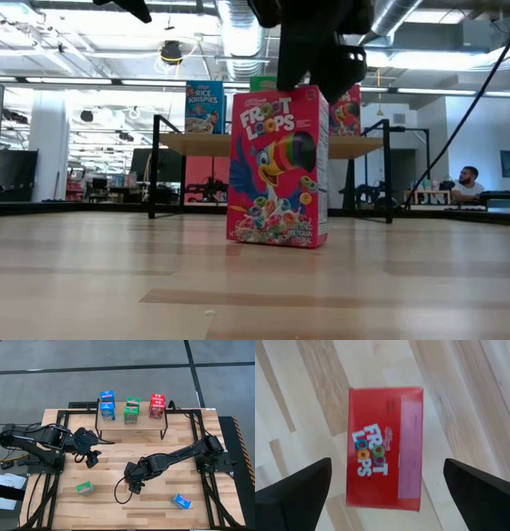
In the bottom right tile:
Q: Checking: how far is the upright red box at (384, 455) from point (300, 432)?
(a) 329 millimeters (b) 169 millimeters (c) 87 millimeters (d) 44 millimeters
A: (b)
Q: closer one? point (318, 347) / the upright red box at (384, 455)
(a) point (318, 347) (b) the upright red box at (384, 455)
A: (b)
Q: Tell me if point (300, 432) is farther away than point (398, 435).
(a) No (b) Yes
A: (b)
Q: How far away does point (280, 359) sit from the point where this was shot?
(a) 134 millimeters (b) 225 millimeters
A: (b)
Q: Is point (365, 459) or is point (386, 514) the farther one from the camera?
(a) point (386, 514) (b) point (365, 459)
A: (a)
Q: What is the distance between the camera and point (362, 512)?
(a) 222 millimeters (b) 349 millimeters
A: (a)
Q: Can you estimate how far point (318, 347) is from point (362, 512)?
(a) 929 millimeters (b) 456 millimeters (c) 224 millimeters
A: (c)
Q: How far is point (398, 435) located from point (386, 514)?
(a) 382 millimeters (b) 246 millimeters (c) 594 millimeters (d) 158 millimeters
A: (d)
